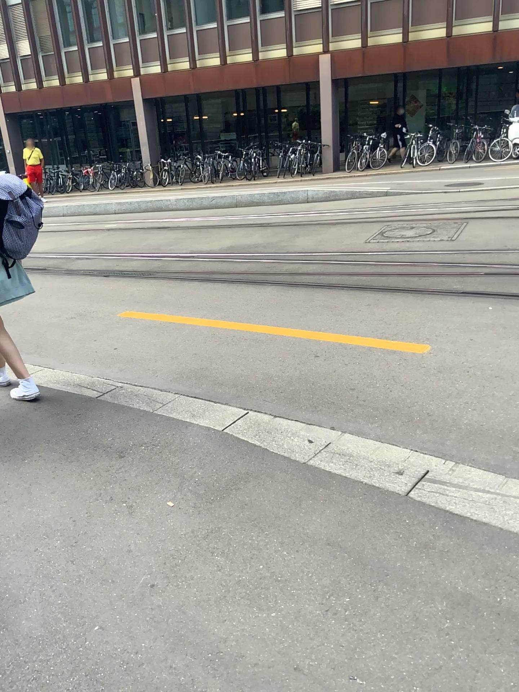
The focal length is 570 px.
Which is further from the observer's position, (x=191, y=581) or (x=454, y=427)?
(x=454, y=427)

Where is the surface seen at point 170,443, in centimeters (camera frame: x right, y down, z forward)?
(-44, 52, 286)

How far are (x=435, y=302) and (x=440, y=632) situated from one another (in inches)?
142

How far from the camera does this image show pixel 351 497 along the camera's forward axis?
2379 millimetres

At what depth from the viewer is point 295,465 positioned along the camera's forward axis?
265cm

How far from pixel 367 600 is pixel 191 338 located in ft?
10.1

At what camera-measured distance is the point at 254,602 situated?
1.85m

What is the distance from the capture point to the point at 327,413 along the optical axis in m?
3.18

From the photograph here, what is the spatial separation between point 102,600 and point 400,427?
1.70 m

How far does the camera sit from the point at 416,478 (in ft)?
8.18

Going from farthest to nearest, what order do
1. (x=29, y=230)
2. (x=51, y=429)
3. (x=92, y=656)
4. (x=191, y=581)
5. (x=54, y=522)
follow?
(x=29, y=230), (x=51, y=429), (x=54, y=522), (x=191, y=581), (x=92, y=656)

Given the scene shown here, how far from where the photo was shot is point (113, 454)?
279 centimetres

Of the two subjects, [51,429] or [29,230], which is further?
[29,230]

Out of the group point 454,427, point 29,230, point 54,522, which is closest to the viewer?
point 54,522

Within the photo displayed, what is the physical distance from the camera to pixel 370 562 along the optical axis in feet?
6.56

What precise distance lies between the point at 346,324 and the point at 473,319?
3.19ft

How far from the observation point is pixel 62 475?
2.64m

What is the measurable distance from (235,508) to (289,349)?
1999 mm

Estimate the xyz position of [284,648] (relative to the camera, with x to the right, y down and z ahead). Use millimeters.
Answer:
(74, 905, 1676)

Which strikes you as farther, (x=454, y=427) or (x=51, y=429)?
(x=51, y=429)

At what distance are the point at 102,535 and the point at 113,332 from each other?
2955 millimetres

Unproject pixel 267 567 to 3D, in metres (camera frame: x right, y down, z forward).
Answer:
(0.03, 0.80, 2.00)

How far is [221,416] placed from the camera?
316 centimetres
